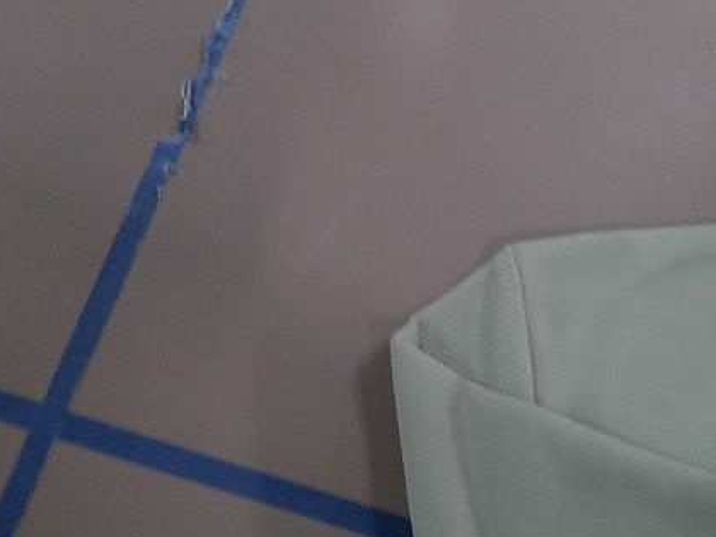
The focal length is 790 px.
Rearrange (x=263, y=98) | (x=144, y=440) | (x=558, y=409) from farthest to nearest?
(x=263, y=98) > (x=558, y=409) > (x=144, y=440)

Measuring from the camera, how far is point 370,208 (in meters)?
0.331

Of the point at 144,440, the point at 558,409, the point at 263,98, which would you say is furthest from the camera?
the point at 263,98

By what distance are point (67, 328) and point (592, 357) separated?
20.6cm

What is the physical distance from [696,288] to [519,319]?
0.084 metres

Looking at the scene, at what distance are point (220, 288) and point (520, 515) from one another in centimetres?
14.4

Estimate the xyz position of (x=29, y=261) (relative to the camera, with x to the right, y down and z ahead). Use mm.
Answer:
(-123, -3, 308)

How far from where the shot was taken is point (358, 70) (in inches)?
13.77

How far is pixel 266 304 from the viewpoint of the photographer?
314 mm

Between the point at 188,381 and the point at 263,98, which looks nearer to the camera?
the point at 188,381

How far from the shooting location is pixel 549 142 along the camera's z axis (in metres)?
0.352

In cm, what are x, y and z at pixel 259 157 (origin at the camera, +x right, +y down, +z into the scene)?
(-4.0, -4.6, 33.2)

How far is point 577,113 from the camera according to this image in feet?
1.175

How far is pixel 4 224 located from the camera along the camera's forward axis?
1.018 ft

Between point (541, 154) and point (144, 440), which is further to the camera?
point (541, 154)

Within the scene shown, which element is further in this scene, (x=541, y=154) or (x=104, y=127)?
(x=541, y=154)

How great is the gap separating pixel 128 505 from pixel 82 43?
0.187 meters

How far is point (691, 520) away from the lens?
1.007 ft

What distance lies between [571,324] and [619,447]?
0.053m

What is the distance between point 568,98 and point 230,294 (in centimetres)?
17.7

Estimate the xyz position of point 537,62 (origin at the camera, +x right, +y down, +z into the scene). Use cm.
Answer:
(8.4, -9.6, 36.3)

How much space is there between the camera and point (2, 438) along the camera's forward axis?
11.37 inches

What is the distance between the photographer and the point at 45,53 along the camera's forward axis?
1.093ft
